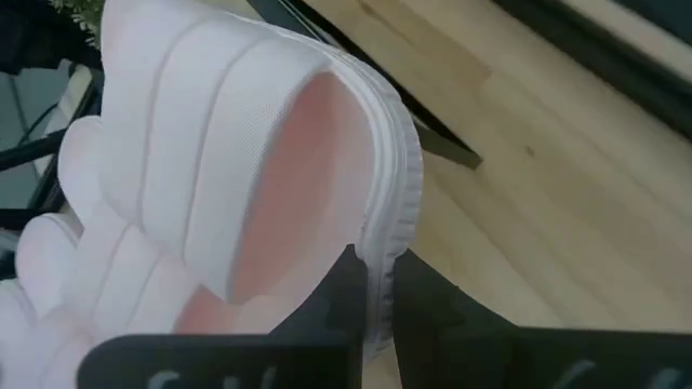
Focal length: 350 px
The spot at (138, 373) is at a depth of 35mm.
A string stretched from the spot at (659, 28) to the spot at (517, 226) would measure 151mm.
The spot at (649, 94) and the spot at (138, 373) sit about 299mm from each other.
